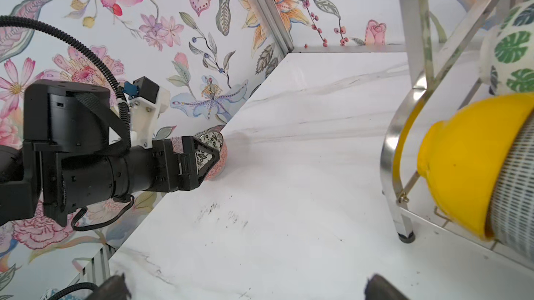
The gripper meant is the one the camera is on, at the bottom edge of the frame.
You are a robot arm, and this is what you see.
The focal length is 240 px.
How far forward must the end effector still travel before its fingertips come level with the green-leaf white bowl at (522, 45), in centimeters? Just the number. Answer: 15.0
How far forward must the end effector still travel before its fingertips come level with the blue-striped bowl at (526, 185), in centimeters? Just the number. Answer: 5.8
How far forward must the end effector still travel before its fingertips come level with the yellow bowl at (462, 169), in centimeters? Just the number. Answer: 8.5
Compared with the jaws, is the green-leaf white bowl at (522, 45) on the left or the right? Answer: right
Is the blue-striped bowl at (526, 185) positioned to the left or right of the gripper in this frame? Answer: right
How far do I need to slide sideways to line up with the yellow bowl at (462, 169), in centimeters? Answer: 15.8 right
